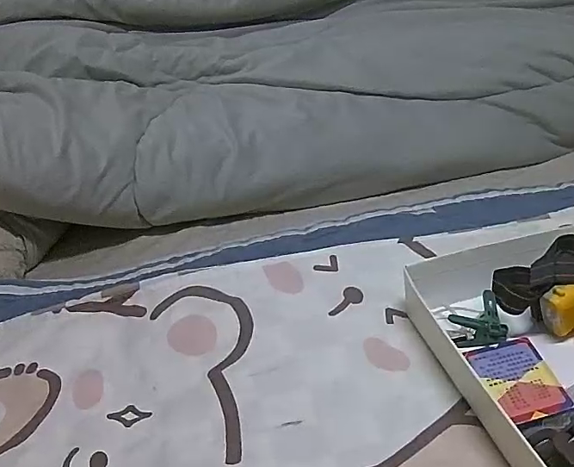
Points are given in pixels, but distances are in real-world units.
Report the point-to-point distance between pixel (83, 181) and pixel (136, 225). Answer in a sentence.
The vector from pixel (83, 181) to pixel (136, 225) has a length of 0.090 m.

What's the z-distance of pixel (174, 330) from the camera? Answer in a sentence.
Pixel (174, 330) is at a depth of 0.562 m.

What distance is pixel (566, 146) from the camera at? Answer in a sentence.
Pixel (566, 146) lies at roughly 0.842 m from the camera.

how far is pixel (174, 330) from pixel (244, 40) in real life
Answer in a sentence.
The real-world distance between pixel (244, 40) and pixel (174, 330) is approximately 0.507 m.

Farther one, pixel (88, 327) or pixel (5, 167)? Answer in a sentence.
As for pixel (88, 327) and pixel (5, 167), the farther away is pixel (5, 167).

